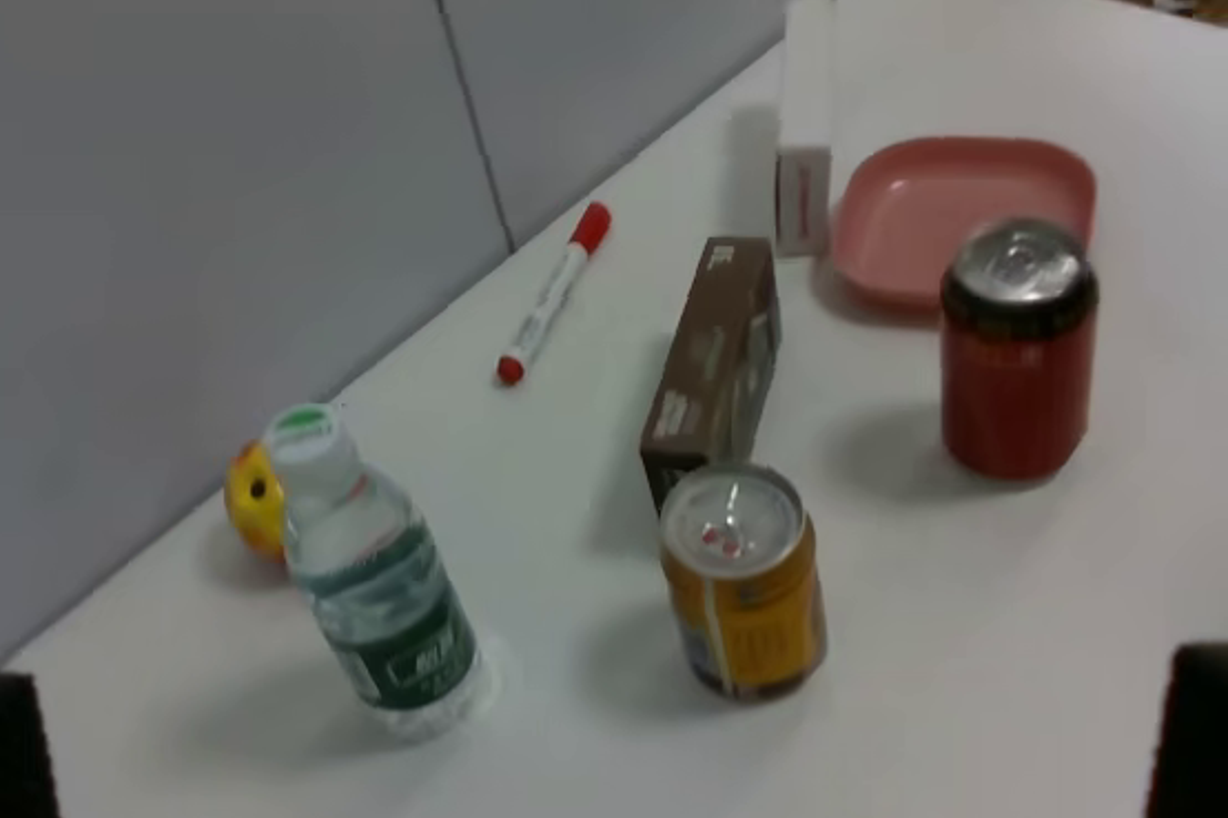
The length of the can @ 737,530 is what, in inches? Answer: 3.5in
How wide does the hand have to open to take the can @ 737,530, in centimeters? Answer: 5.0cm
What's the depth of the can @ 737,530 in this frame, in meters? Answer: 0.454m
